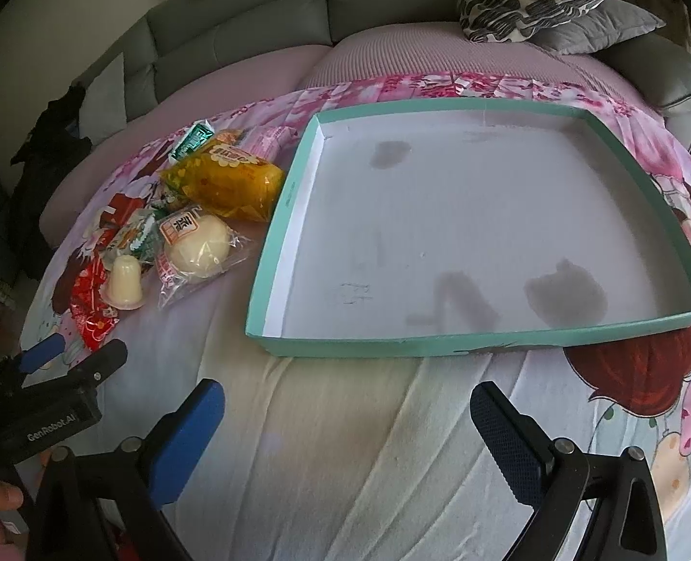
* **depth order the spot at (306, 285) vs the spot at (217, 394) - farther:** The spot at (306, 285).
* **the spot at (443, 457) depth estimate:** 114 mm.
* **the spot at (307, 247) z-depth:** 203 mm.
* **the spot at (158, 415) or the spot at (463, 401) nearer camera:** The spot at (463, 401).
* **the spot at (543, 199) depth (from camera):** 177 mm.
